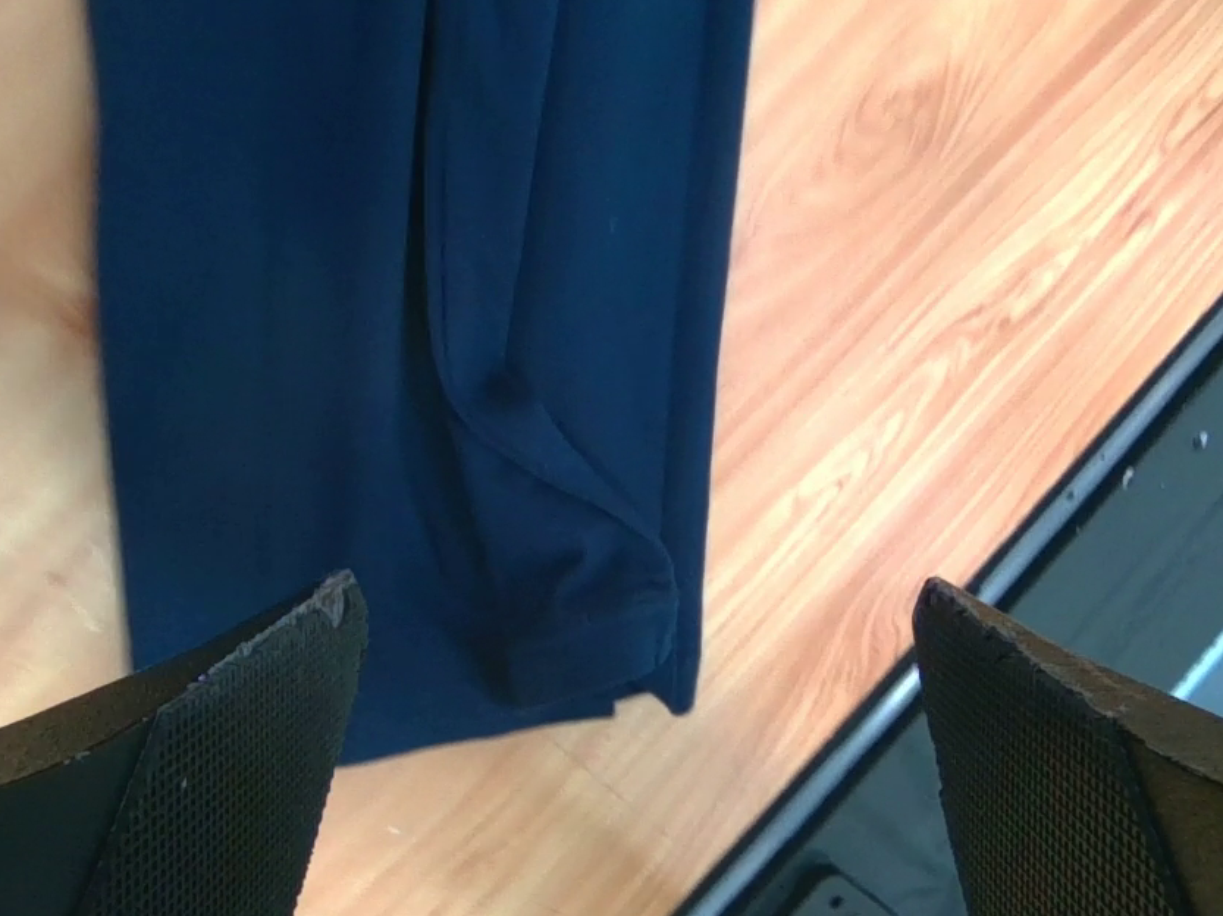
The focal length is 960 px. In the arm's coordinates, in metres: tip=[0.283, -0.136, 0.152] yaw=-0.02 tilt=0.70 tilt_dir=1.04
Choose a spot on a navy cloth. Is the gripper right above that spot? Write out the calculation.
Navy cloth: at (422, 122)
Going straight down, the gripper lands at: (451, 416)
Gap right in the image ≈ -0.004 m
Gap up in the image ≈ 0.082 m
Image right, in the arm's axes = (cos(yaw), sin(yaw)) = (cos(-0.02), sin(-0.02)) = (1.000, -0.020)
Image up, in the arm's axes = (-sin(yaw), cos(yaw)) = (0.020, 1.000)
Move = gap right × image right + gap up × image up = -0.004 × (1.000, -0.020) + 0.082 × (0.020, 1.000) = (-0.002, 0.082) m
Goal = tip + move = (0.283, -0.136) + (-0.002, 0.082) = (0.281, -0.054) m
Length of the move = √((-0.002)² + 0.082²) = 0.082 m
Lined up (within 0.02 m)? 0.082 ≥ 0.02, so no
